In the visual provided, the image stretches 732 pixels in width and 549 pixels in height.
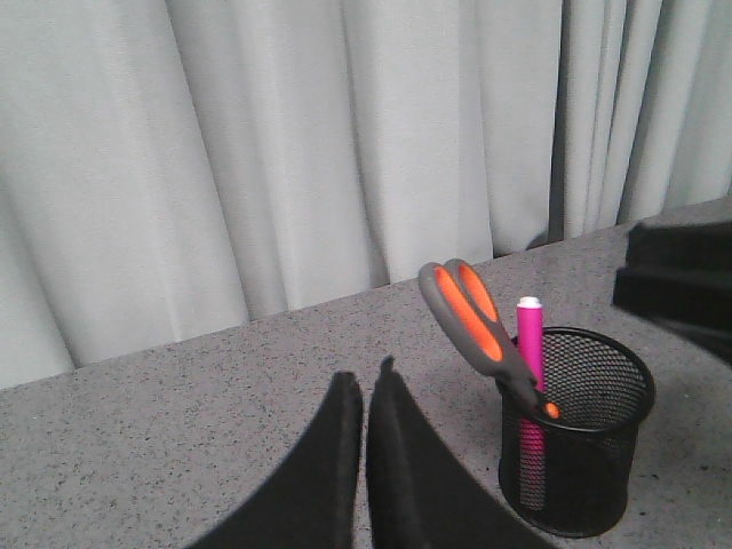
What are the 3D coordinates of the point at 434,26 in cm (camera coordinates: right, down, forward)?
(5.8, -19.3, 48.7)

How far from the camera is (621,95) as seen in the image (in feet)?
2.130

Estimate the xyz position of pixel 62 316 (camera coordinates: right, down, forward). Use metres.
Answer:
(-0.273, 0.058, 0.510)

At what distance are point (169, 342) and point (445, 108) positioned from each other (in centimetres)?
34.2

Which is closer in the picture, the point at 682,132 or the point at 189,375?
the point at 189,375

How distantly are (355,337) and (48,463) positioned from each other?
26.1 cm

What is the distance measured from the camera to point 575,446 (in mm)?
312

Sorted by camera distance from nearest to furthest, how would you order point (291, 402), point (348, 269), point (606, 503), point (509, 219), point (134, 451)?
point (606, 503) → point (134, 451) → point (291, 402) → point (348, 269) → point (509, 219)

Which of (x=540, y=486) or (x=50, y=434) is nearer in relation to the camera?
(x=540, y=486)

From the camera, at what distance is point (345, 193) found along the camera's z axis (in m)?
0.551

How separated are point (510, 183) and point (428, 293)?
39.8 cm

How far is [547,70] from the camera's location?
1.956 ft

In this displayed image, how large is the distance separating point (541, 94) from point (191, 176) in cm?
37.7

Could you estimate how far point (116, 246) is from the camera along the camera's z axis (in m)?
0.492

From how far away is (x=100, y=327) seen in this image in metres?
0.532

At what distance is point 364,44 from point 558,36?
0.712ft

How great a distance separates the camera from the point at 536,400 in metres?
0.321

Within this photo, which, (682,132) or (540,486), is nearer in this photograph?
(540,486)

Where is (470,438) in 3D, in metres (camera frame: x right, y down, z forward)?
(0.078, 0.139, 0.423)

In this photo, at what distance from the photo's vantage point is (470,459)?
1.333 feet

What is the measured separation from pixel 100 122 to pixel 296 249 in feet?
0.648

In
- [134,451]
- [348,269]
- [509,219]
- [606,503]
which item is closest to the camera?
[606,503]

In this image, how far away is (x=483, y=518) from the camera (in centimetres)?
6.6
